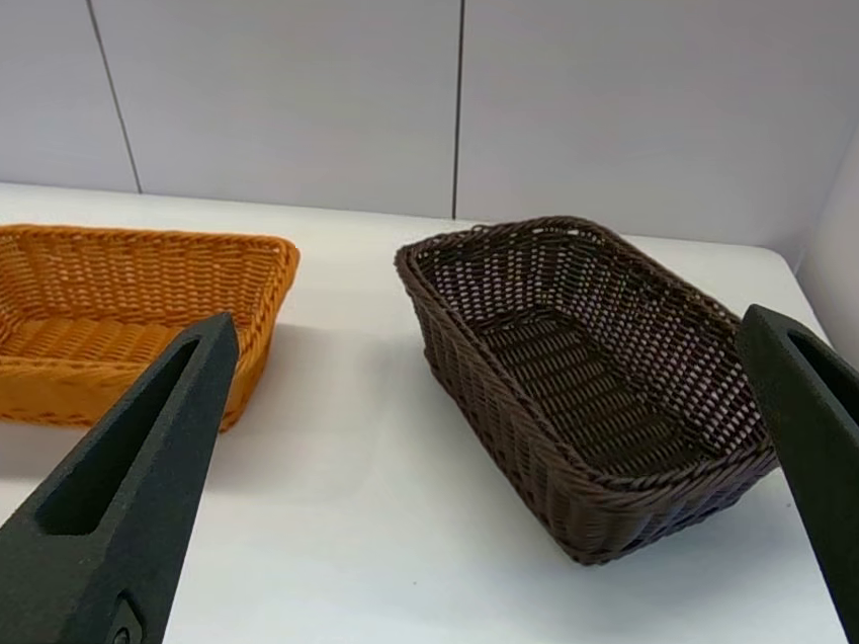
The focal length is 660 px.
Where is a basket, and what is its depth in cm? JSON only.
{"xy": [584, 361], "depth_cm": 53.0}
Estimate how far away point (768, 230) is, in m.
0.681
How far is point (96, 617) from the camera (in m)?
0.072
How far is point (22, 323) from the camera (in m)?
0.586
